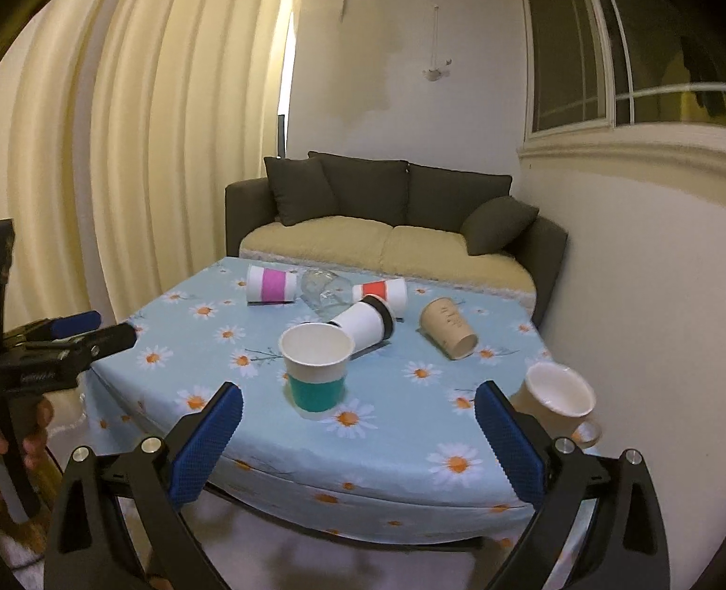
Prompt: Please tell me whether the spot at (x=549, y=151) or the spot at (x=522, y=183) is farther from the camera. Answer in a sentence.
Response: That would be the spot at (x=522, y=183).

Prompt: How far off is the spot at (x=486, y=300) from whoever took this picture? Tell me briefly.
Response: Roughly 25.0 inches from the viewpoint.

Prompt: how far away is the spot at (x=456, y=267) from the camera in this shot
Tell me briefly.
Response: About 37.5 inches from the camera.

